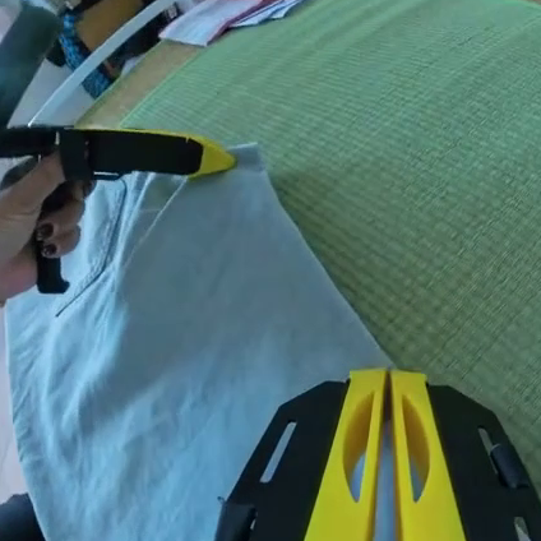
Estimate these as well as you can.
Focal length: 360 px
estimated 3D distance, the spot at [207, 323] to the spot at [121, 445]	12.4 cm
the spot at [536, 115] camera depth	23.7 cm
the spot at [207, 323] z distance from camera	27.8 cm
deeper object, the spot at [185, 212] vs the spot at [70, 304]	The spot at [70, 304]
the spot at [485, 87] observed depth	27.8 cm
